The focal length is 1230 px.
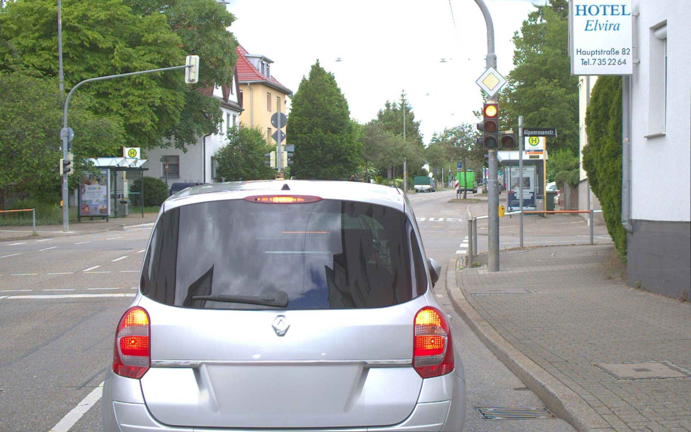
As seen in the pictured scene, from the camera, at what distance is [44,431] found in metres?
7.82

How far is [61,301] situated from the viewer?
17.3m

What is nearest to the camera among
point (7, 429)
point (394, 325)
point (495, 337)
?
point (394, 325)

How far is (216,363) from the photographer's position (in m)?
5.25

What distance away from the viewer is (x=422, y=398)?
528 centimetres

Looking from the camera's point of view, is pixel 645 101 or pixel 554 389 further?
pixel 645 101

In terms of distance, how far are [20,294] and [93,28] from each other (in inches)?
1805

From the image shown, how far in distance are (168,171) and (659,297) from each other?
6576cm

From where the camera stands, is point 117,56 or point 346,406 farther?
point 117,56

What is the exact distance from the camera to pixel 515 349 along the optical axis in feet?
36.8

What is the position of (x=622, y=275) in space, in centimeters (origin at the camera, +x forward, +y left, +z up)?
(1890, -428, -98)

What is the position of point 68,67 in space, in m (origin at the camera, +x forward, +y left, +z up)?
(61.39, 13.68, 7.11)

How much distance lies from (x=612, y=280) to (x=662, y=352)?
26.3 ft

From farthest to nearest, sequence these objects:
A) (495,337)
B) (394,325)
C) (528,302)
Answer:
(528,302) → (495,337) → (394,325)

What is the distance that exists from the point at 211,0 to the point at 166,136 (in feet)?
27.6

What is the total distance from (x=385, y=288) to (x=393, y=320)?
14 centimetres

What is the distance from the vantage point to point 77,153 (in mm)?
46969

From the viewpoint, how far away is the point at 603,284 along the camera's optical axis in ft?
59.8

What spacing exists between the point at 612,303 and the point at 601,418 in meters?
7.45

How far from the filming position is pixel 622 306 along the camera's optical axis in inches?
577

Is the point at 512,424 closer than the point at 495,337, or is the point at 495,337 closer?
the point at 512,424

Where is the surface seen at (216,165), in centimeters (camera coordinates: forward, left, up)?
(7972, 819, 300)

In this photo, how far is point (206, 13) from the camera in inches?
2688
